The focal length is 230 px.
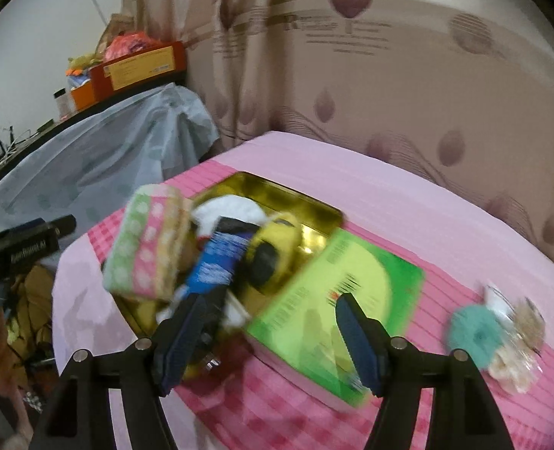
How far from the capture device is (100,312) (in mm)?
202

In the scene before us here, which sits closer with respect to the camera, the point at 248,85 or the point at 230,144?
the point at 248,85

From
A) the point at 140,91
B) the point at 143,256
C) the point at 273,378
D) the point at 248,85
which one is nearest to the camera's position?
the point at 273,378

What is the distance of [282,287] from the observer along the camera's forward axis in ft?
0.761

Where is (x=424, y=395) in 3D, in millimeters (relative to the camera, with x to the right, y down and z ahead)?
(131, 146, 131)

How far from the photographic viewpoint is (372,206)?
13.01 inches

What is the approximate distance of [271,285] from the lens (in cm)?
22.6

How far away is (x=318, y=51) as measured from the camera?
381 mm

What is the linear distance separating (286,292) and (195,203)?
7.00 inches

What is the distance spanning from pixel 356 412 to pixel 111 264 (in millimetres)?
242

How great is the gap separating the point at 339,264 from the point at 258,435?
0.151 meters

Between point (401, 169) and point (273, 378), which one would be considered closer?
point (273, 378)

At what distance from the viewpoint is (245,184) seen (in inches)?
12.80

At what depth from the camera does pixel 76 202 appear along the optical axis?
0.555 m

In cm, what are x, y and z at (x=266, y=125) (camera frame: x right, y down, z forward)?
(-2.6, -26.6, 59.0)

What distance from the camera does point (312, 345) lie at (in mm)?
128

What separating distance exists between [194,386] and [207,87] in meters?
0.813

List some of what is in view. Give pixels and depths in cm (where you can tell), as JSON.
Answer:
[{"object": "round teal puff", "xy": [475, 337]}, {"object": "shiny gold tray", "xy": [311, 202], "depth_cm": 27.0}, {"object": "striped spotty towel", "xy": [146, 244], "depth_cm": 20.2}, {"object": "yellow soft toy", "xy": [271, 251], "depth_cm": 23.4}, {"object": "pink checked bed cover", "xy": [436, 307], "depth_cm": 19.6}, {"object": "blue drink pouch", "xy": [214, 267], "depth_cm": 20.8}]
